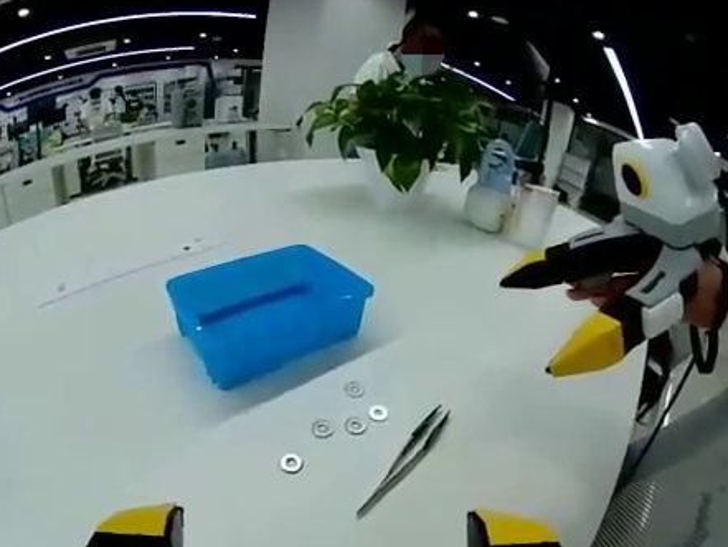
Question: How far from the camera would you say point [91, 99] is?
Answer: That's 263.0 cm.

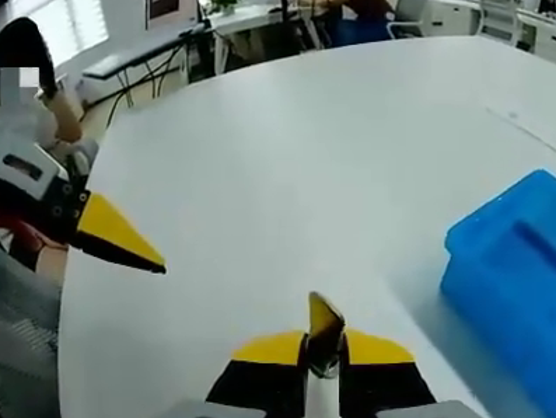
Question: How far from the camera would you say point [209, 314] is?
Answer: That's 19.3 cm.

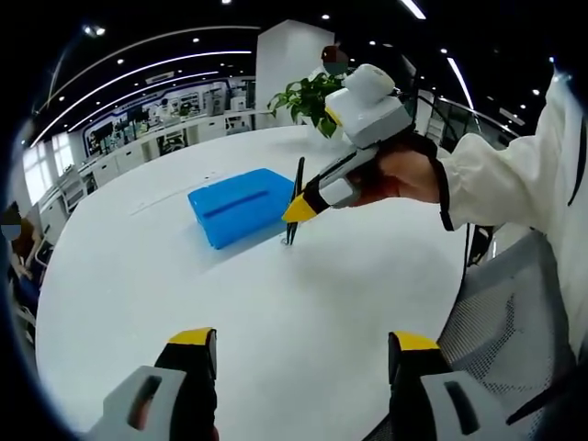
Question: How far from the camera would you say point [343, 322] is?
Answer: That's 19.4 cm.

